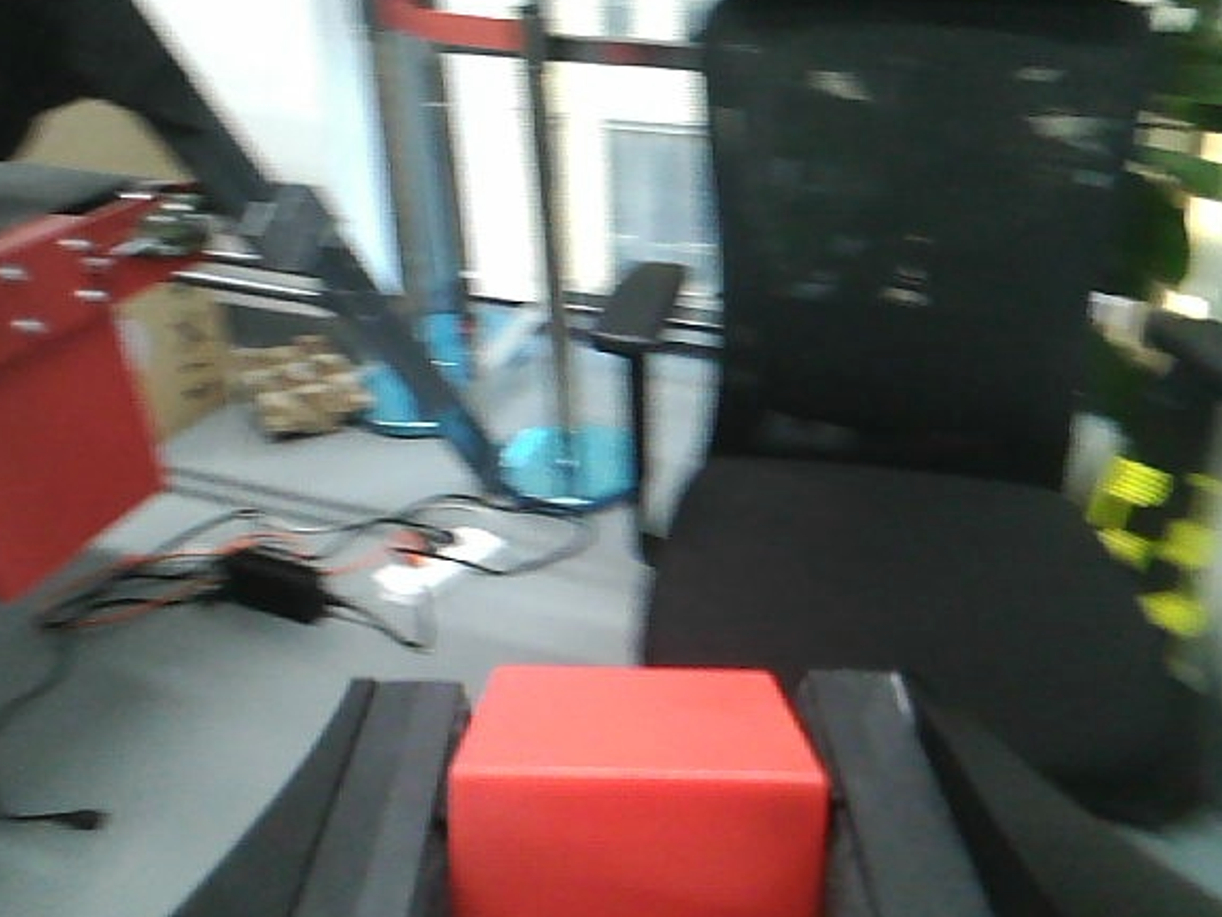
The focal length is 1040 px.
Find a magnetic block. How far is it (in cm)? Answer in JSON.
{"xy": [637, 818], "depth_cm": 8.7}
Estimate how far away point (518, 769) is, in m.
0.087
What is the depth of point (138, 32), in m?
1.021
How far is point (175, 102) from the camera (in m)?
1.086
